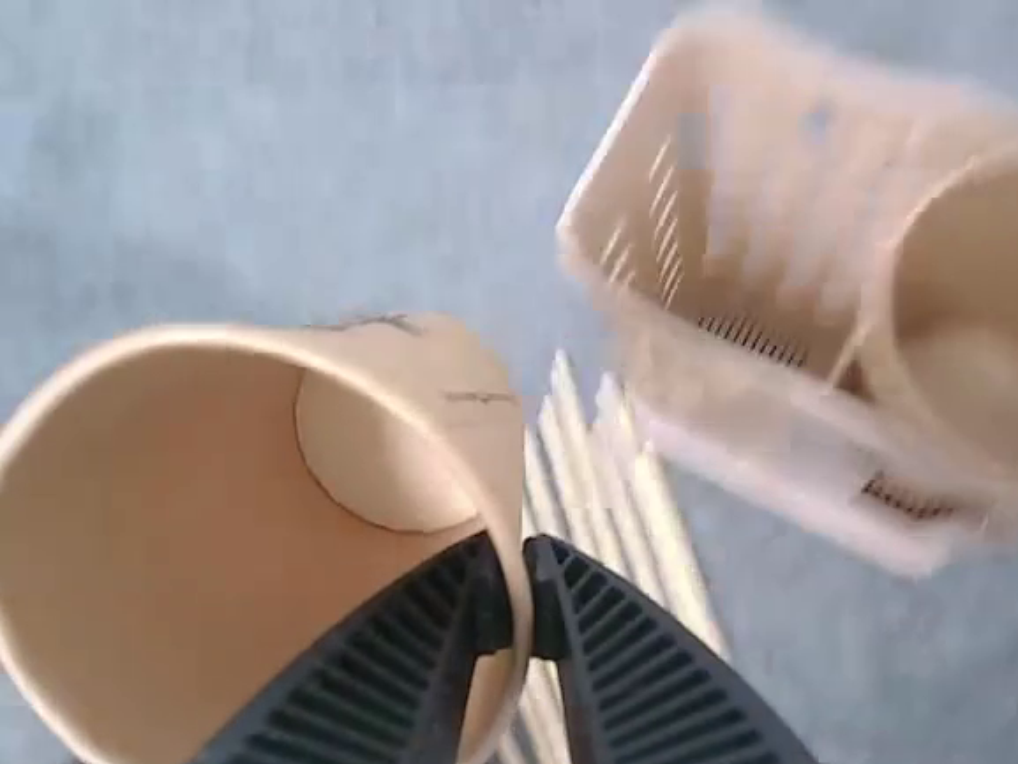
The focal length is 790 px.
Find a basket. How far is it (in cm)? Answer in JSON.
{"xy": [759, 221], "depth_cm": 26.5}
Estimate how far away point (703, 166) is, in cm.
25.2
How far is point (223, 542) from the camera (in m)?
0.160
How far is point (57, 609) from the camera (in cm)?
12.5
